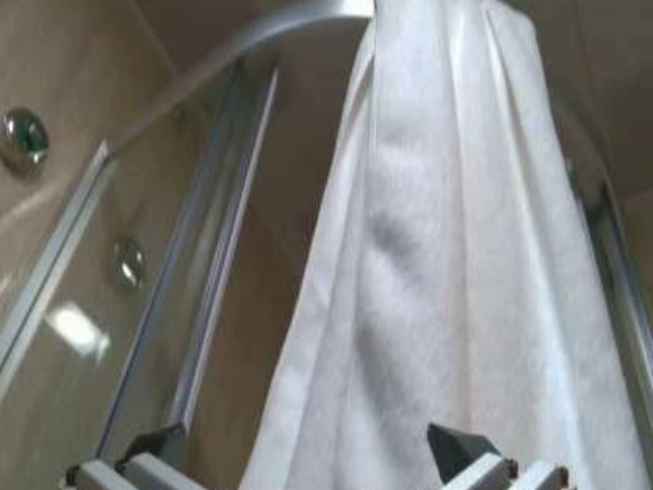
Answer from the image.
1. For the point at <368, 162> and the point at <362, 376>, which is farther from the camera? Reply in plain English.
It would be the point at <368, 162>.
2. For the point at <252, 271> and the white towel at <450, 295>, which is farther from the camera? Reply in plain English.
It would be the point at <252, 271>.
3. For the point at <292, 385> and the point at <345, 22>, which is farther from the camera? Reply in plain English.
It would be the point at <345, 22>.
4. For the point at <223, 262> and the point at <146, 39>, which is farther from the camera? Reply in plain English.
It would be the point at <146, 39>.
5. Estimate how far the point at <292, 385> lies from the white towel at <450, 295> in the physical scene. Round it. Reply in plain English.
The distance is about 15 cm.
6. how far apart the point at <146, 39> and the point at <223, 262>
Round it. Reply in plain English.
My estimate is 83 cm.
